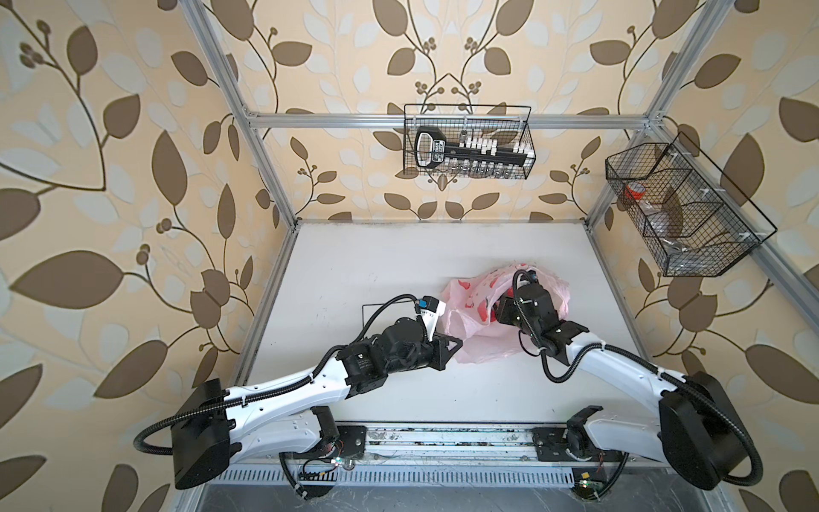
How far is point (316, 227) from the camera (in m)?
1.231
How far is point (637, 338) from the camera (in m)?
0.975
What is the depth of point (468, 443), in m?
0.760
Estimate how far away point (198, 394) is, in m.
0.440
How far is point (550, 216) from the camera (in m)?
1.256
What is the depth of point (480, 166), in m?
0.892
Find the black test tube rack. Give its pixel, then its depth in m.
(471, 155), 0.866 m
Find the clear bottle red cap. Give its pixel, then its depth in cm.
(668, 228), 81.3 cm
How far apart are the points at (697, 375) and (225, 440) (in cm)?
65.2
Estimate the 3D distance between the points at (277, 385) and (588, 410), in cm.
62.9
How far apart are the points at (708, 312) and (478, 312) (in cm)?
53.6
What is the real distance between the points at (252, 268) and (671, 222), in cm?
121.8
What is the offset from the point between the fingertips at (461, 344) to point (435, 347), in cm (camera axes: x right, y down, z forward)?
-6.4, -1.8, -8.4
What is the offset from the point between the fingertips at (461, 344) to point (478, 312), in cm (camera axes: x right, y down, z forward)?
5.9, -5.3, 10.9
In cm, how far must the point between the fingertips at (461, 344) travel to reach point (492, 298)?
14.4
